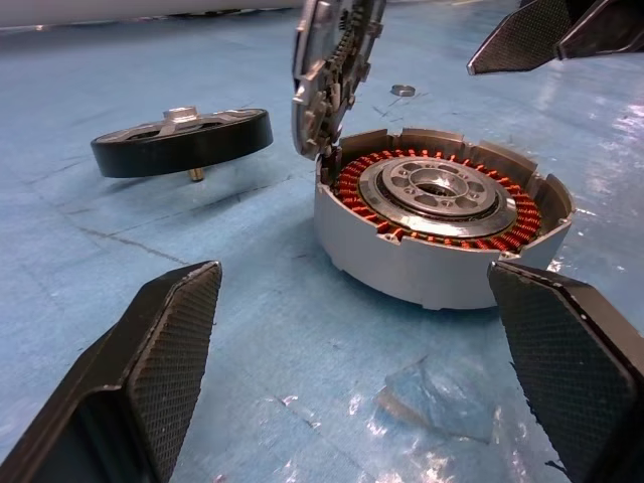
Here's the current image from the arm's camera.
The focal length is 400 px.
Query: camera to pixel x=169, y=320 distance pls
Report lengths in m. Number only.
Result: 0.071
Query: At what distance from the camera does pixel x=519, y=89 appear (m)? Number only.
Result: 0.357
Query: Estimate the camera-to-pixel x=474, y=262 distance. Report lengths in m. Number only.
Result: 0.115
